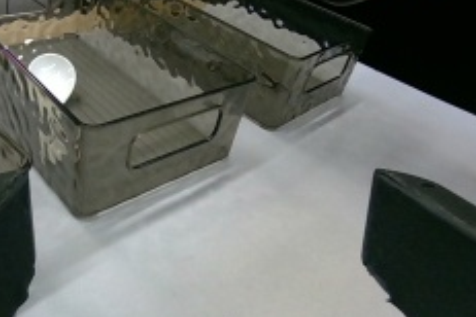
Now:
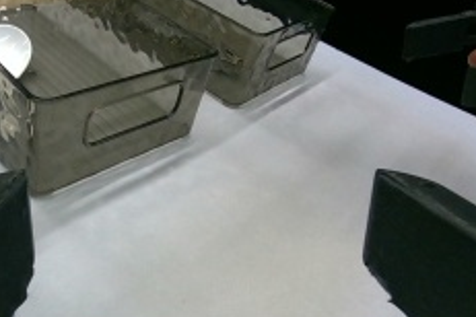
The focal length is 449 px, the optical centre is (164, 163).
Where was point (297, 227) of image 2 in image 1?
[338, 250]
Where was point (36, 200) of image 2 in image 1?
[80, 221]
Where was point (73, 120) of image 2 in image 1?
[117, 144]
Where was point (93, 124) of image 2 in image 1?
[136, 148]
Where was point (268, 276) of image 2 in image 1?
[309, 299]
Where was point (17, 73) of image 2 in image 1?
[63, 99]
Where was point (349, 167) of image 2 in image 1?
hidden
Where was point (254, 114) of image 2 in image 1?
[292, 136]
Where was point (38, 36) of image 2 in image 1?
[81, 63]
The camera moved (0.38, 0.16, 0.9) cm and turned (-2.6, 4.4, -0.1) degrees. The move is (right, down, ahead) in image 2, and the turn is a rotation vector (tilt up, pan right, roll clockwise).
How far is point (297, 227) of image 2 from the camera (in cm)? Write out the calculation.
Match in image 1: (338, 250)
Lens distortion: small
With the camera's turn undone = (338, 250) rotated by (2.6, -4.4, 0.1) degrees = (298, 227)
Parallax in x = 298 - 297 = 1 px, too small to triangulate
Depth by eye ≈ 31.8 cm
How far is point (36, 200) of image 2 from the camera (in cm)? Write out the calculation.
Match in image 1: (80, 221)
Lens distortion: small
With the camera's turn undone = (80, 221) rotated by (2.6, -4.4, 0.1) degrees = (44, 201)
Parallax in x = 44 - 36 = 8 px, too small to triangulate
Depth by eye ≈ 28.6 cm
